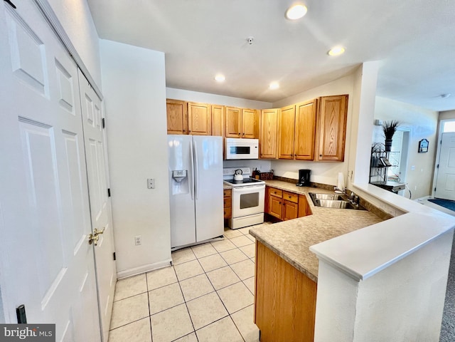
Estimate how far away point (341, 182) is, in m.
2.72
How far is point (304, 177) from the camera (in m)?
3.42
